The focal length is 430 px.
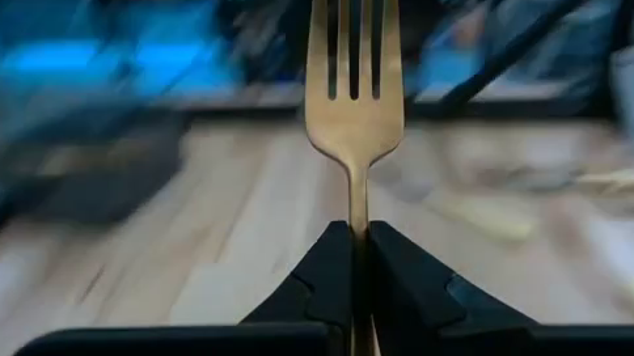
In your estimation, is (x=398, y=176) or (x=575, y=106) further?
(x=575, y=106)

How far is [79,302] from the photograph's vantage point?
13.36 inches

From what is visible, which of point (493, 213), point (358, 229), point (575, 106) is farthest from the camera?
point (575, 106)

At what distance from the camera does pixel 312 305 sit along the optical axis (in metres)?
0.064

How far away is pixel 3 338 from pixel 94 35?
414.8 cm

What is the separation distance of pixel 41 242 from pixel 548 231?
0.484 metres

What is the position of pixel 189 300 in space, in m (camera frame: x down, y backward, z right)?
(0.096, -0.336, -0.100)

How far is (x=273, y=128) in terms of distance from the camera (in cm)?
65.6

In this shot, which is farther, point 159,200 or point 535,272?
point 159,200

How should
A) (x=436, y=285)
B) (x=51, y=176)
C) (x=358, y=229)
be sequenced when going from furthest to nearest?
(x=51, y=176) → (x=358, y=229) → (x=436, y=285)

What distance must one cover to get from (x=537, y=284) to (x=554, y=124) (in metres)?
0.370

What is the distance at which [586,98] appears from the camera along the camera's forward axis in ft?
2.018

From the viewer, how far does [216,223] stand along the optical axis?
43.2 cm

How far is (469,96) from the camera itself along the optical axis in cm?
62.3

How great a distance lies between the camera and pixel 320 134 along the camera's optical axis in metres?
0.110

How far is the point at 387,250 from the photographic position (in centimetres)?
8.7

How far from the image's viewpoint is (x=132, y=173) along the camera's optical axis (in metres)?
0.443

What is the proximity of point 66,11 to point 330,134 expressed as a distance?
4511 millimetres

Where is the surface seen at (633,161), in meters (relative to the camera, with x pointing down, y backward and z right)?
(-0.020, -0.501, 0.380)

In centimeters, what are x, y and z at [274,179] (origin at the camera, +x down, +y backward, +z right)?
(0.2, -51.0, -5.1)

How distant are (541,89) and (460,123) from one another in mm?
154

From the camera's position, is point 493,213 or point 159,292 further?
point 493,213

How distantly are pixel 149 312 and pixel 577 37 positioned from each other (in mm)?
642
